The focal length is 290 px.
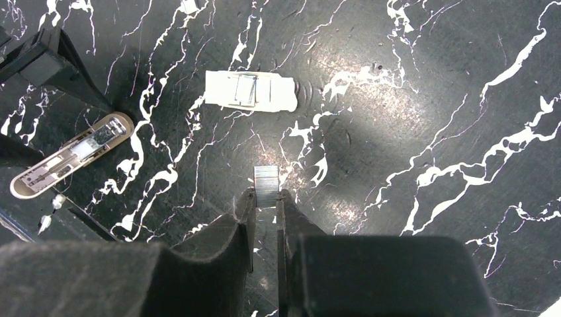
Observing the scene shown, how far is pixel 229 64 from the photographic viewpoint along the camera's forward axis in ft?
0.836

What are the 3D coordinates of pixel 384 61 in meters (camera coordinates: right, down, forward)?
(0.082, -0.080, 0.228)

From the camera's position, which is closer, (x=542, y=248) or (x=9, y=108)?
(x=542, y=248)

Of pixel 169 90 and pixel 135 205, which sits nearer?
pixel 169 90

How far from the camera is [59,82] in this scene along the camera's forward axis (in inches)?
7.93

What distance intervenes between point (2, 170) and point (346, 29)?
1.353 ft

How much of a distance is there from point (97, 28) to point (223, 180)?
193 millimetres

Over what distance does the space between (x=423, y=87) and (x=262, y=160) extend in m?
0.147

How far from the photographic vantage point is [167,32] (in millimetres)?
262

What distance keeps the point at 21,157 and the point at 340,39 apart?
0.958ft

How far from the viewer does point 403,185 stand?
241 millimetres

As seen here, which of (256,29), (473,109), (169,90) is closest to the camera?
(473,109)

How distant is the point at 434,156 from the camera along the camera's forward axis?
0.762 feet

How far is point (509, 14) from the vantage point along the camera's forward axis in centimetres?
20.6

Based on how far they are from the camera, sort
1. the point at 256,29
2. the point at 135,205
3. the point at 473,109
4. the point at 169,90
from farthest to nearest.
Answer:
the point at 135,205 → the point at 169,90 → the point at 256,29 → the point at 473,109

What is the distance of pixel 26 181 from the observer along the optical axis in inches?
9.55

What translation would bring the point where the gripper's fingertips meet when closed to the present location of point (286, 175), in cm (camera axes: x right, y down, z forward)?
(1.2, -0.5, 11.2)

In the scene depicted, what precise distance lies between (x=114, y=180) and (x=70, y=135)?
6.8cm

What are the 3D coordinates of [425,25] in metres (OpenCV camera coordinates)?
(0.110, -0.104, 0.218)

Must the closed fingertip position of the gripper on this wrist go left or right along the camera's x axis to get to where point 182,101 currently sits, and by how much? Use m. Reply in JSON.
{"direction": "left", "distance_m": 0.085}

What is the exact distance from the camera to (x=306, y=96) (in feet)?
0.806

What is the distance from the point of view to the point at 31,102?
0.307m

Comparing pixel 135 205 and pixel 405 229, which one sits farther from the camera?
pixel 135 205

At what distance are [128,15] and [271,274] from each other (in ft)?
0.928

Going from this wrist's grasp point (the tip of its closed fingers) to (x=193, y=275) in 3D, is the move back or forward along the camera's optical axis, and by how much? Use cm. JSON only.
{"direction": "back", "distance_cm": 10.2}

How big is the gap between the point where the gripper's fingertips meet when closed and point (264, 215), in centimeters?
12.8

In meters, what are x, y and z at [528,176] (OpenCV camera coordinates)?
(0.193, 0.012, 0.220)
